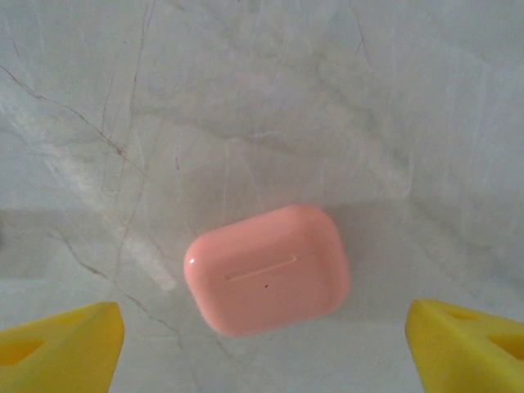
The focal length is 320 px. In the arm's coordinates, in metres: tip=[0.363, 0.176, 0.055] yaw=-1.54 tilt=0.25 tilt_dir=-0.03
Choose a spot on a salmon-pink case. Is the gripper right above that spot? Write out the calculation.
Salmon-pink case: at (270, 270)
Where the gripper would land: (261, 283)
Error right in the image ≈ 0.003 m
Error up in the image ≈ 0.005 m
Image right, in the arm's axes = (cos(yaw), sin(yaw)) = (cos(-1.54), sin(-1.54)) = (0.031, -1.000)
Image up, in the arm's axes = (-sin(yaw), cos(yaw)) = (1.000, 0.031)
Move = error right × image right + error up × image up = 0.003 × (0.031, -1.000) + 0.005 × (1.000, 0.031) = (0.005, -0.003) m
Target = tip + move = (0.363, 0.176) + (0.005, -0.003) = (0.368, 0.173) m
Distance to move = √(0.005² + (-0.003)²) = 0.006 m
Lined up (within 0.02 m)? 0.006 < 0.02, so yes
